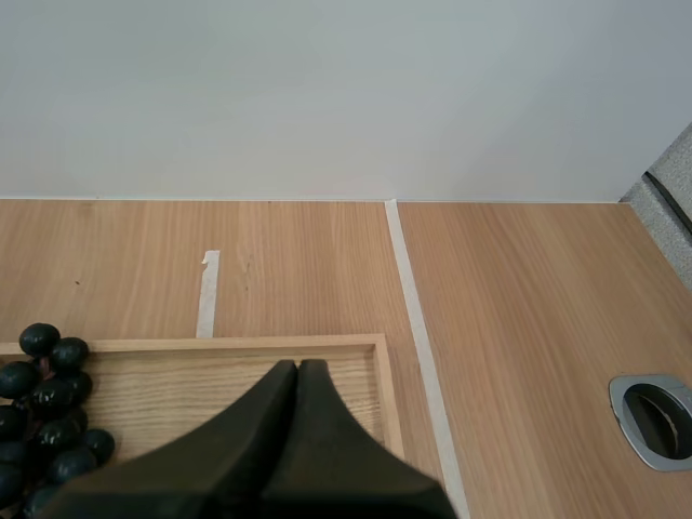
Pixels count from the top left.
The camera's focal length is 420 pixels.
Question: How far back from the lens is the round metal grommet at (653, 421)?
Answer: 12.3 inches.

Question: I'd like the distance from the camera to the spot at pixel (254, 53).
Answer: 11.0 inches.

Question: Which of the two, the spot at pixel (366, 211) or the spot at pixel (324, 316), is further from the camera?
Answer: The spot at pixel (366, 211).

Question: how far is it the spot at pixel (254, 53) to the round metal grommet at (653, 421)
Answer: 15.5 inches.

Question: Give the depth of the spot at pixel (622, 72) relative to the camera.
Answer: 12.8 inches.

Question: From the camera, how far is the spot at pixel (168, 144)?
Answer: 13.1 inches.

